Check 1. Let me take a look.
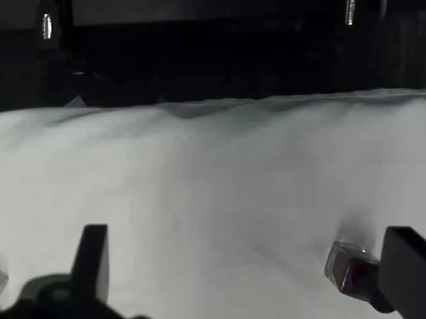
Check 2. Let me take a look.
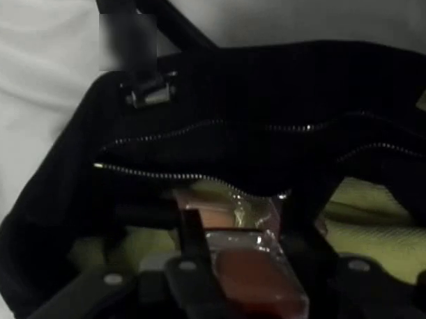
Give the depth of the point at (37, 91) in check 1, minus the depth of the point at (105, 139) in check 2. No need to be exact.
1022 millimetres.
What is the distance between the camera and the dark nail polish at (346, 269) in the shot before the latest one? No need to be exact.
354 millimetres.
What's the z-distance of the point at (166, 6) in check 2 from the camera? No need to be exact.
278 millimetres.
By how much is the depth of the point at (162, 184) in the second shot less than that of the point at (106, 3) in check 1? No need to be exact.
137 millimetres.
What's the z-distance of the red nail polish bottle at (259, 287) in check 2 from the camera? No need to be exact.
140 millimetres.
